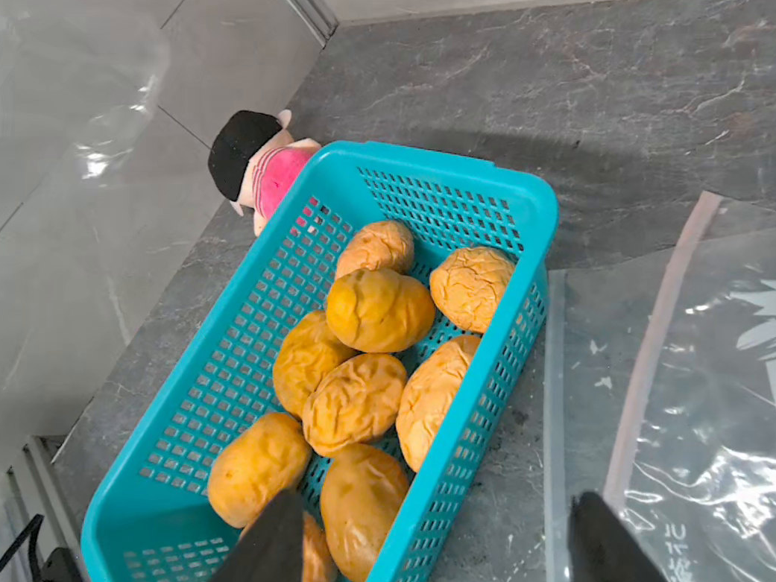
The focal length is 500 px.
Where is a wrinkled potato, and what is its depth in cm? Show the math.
Location: (351, 410)
Edge pixels: (303, 433), (406, 374)
Size in the image = sqrt((406 - 303)^2 + (433 - 374)^2) = 119 px
True size: about 8.6 cm
Depth = focal length * true size / size in the image = 500 * 8.6 / 119 = 36.1 cm
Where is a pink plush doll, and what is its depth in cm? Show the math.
Location: (256, 156)
Edge pixels: (228, 199), (289, 111)
Size in the image = sqrt((289 - 228)^2 + (199 - 111)^2) = 107 px
True size: about 12.9 cm
Depth = focal length * true size / size in the image = 500 * 12.9 / 107 = 60.3 cm
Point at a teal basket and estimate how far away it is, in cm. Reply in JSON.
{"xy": [157, 540], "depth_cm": 38.1}
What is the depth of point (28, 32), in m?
0.607
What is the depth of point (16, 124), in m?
0.614
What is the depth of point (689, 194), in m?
0.370
